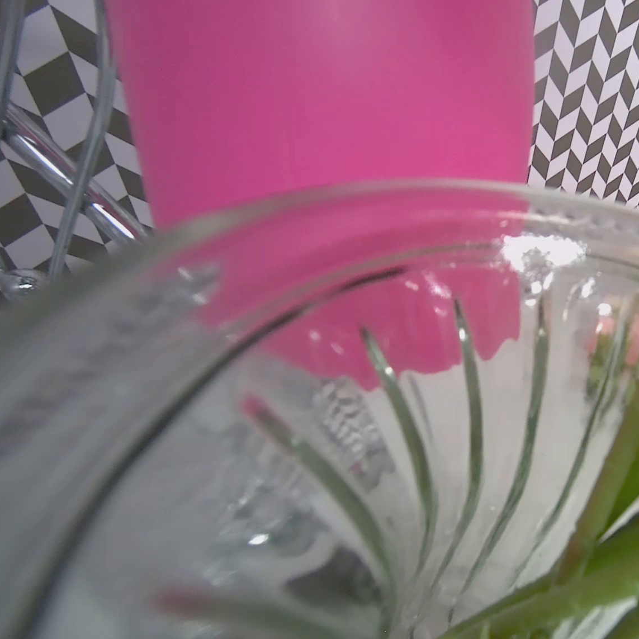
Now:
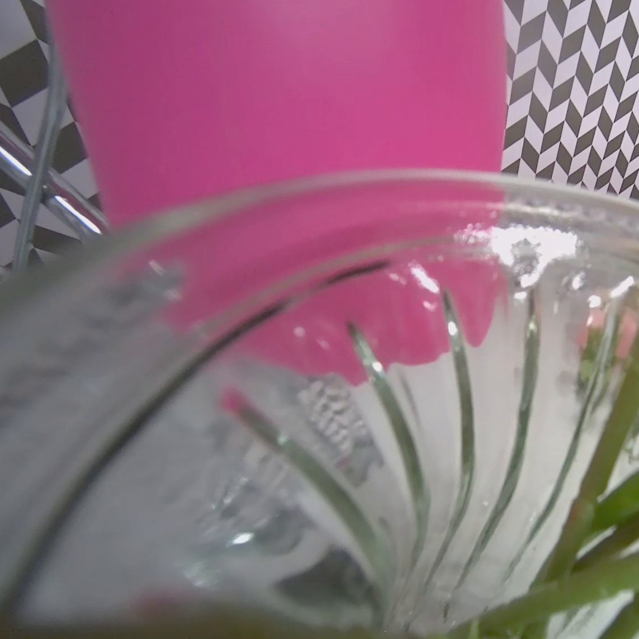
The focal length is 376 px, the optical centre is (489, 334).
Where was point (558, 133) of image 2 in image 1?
[568, 140]
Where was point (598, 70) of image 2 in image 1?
[608, 79]
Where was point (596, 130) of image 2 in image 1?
[605, 138]
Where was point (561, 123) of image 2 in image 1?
[571, 131]
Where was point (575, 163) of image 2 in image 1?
[585, 170]
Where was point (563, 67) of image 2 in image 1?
[574, 76]
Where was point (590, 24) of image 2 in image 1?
[600, 34]
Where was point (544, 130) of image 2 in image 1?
[554, 138]
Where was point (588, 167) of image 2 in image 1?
[597, 174]
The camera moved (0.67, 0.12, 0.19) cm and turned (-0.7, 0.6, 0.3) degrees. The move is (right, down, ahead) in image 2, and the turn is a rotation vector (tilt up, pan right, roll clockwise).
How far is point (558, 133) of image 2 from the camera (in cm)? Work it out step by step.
Same point in image 1: (568, 140)
Lens distortion: small, but non-square pixels can throw off triangulation
Depth by eye ≈ 46.3 cm
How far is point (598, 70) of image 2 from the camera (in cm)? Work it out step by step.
Same point in image 1: (608, 79)
Lens distortion: small, but non-square pixels can throw off triangulation
Depth by eye ≈ 43.5 cm
